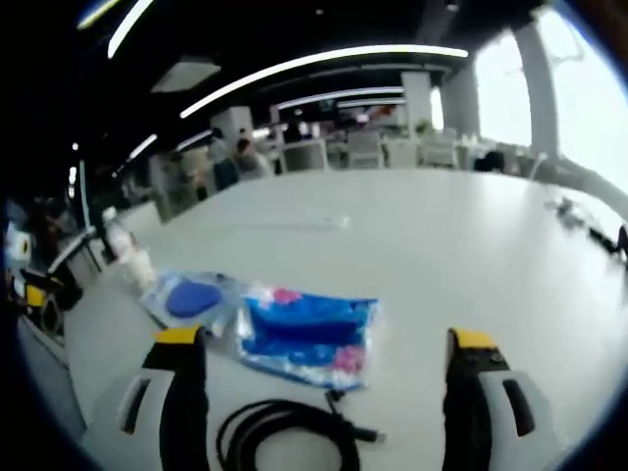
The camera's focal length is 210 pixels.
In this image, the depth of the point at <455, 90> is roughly 324.4 centimetres.
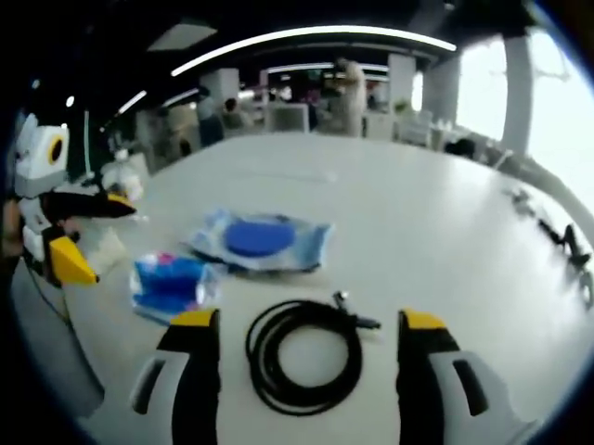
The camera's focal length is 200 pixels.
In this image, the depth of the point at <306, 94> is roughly 281.1 centimetres.
